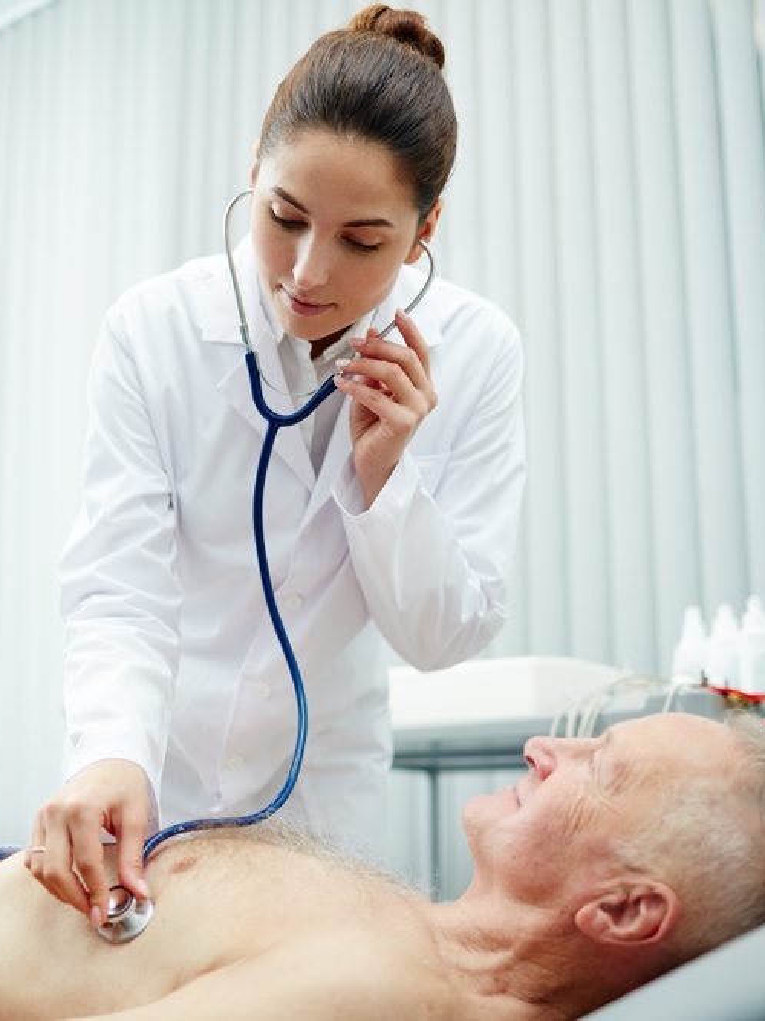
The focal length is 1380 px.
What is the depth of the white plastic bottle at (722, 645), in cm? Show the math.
Opposite edges: (724, 604), (721, 685)
Physical size ≈ 13.3 cm
Apparent size = √((724 - 721)² + (685 - 604)²) = 81 px
Distance from the camera = focal length · physical size / apparent size = 1380 · 13.3 / 81 = 226.6 cm
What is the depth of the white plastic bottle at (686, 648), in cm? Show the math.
Opposite edges: (696, 605), (684, 683)
Physical size ≈ 13.2 cm
Apparent size = √((696 - 684)² + (683 - 605)²) = 79 px
Distance from the camera = focal length · physical size / apparent size = 1380 · 13.2 / 79 = 230.6 cm
